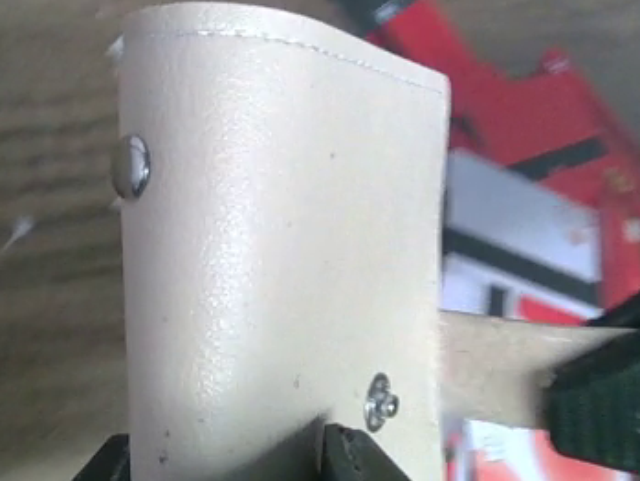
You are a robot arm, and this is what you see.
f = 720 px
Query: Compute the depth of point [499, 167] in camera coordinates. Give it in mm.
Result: 327 mm
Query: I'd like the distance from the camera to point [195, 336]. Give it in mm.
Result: 80 mm
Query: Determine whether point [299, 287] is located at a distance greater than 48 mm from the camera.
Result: Yes
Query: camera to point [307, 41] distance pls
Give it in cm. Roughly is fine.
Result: 9 cm
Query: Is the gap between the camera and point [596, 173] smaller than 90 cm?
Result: Yes
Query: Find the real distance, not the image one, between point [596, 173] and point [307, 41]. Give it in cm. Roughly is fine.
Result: 31 cm
